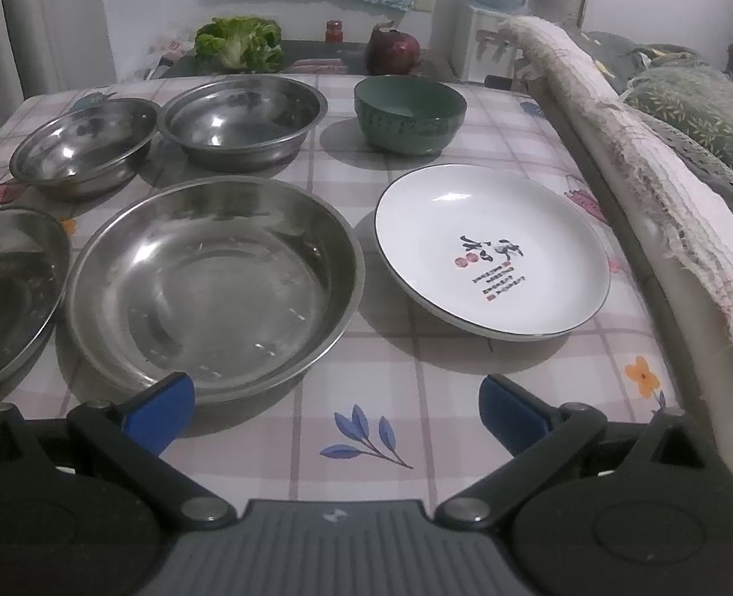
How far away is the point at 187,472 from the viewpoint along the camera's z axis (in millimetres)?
218

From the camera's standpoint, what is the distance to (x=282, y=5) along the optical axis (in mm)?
1803

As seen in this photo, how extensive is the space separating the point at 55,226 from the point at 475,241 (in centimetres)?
33.8

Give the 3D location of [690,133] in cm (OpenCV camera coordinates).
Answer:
(43.4, -20.7, 44.5)

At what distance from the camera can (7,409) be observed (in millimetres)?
70

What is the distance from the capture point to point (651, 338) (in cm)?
32.1

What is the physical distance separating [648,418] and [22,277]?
49.3 centimetres

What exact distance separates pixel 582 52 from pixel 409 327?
0.650 metres

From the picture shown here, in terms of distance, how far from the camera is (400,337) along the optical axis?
294 millimetres

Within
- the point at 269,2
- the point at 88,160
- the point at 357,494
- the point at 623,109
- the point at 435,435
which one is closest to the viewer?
the point at 357,494

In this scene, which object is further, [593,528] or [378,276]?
[378,276]

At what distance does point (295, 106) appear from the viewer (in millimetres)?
437

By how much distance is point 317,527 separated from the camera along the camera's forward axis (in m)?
0.054

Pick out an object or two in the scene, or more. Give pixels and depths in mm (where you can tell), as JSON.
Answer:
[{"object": "green bowl", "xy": [409, 115]}, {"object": "cloth-covered rail", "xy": [645, 195], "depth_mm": 395}]

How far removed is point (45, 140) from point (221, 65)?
421mm

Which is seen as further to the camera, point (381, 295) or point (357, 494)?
point (381, 295)

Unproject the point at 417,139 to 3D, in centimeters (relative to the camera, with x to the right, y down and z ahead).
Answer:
(5.0, -15.1, 40.9)

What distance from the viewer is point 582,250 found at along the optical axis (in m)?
0.337
